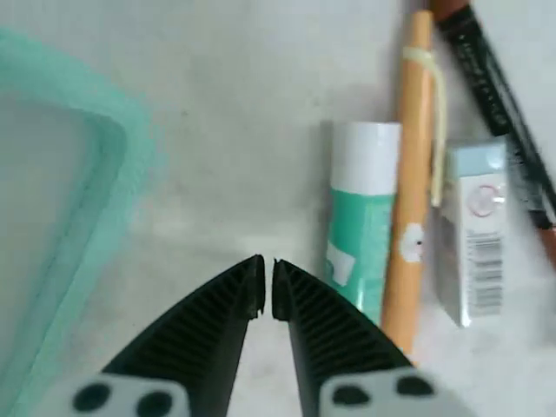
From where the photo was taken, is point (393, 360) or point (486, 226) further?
point (486, 226)

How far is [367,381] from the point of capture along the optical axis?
0.08m

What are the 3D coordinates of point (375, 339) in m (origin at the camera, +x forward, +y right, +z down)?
(0.093, 0.021, 0.031)

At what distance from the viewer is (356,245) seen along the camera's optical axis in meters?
0.13

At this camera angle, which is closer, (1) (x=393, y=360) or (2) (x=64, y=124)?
(1) (x=393, y=360)

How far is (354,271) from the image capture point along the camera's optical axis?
0.13 meters

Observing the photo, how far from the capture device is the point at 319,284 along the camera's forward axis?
11.6 centimetres

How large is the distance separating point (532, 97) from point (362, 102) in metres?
0.06

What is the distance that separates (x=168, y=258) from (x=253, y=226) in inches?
1.29

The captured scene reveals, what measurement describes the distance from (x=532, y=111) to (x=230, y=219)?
110mm

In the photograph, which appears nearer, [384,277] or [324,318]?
[324,318]

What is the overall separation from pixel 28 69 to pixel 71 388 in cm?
10.7

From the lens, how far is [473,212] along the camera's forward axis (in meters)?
0.13

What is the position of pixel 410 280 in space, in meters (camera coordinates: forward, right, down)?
(0.138, 0.043, 0.025)

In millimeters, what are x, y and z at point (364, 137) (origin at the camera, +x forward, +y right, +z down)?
(121, 24, -22)

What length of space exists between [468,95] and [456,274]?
0.06 meters

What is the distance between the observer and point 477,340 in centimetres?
15.0

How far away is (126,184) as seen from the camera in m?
0.14

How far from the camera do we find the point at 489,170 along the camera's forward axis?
0.13 meters

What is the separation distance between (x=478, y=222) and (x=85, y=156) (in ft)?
0.44

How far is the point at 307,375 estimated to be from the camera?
0.282 feet
